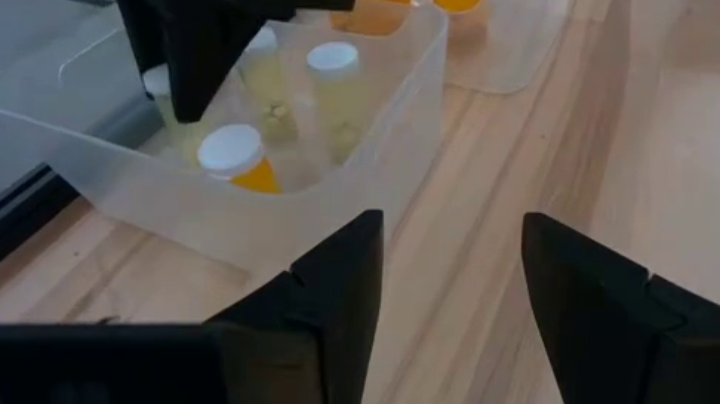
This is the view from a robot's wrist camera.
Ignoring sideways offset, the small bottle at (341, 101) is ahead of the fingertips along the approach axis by 6 in.
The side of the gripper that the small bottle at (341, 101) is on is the left.
